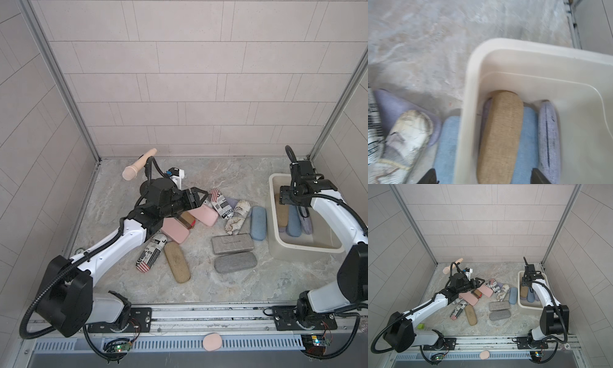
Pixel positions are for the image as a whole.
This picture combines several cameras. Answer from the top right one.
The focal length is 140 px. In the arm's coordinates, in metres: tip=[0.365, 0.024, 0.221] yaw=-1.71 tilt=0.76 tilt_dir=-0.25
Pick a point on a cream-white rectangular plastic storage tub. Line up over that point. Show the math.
Cream-white rectangular plastic storage tub: pixel (461, 146)
Spot straight below the gripper: (472, 151)
Offset right in the picture ~ -0.016 m
Offset up in the picture ~ 0.016 m
Picture right, in the arm's axes = (cos(yaw), sin(yaw)) = (cos(-1.71), sin(-1.71)) = (-0.139, -0.990)
Picture up, in the arm's axes = (-sin(yaw), cos(yaw)) = (0.990, -0.139)
Move = offset right * picture right + offset up * picture up = -0.016 * (-0.139, -0.990) + 0.016 * (0.990, -0.139) = (0.018, 0.014) m
Goal = tip + move = (0.365, 0.024) + (0.018, 0.014) = (0.383, 0.038) m
Distance to move = sqrt(0.018**2 + 0.014**2) = 0.023 m
Lined up to begin with (within 0.02 m)? 0.023 >= 0.02, so no
